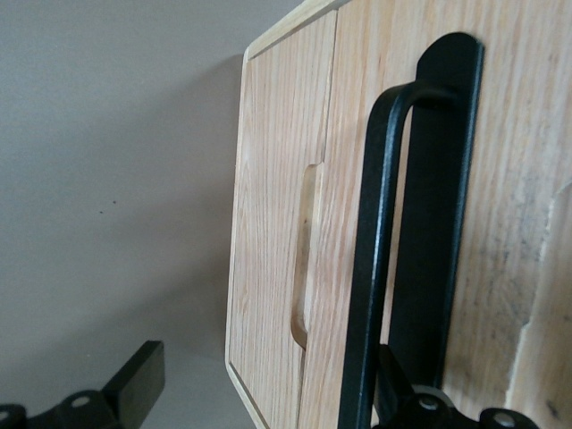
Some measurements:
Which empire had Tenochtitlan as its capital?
Tenochtitlan was the capital of the Aztec Empire.
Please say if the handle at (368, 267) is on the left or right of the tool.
right
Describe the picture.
A light wooden cabinet or box with a black handle and a cut-out grip stands against a plain grey background, with dark gripper parts at the bottom edge.
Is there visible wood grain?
Yes, on the light panels
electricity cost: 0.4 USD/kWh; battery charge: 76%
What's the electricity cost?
The electricity cost is 0.4 USD per kWh.
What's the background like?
A plain grey surface
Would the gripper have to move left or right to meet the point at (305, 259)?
right
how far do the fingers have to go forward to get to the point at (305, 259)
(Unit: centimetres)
approx. 7.0 centimeters
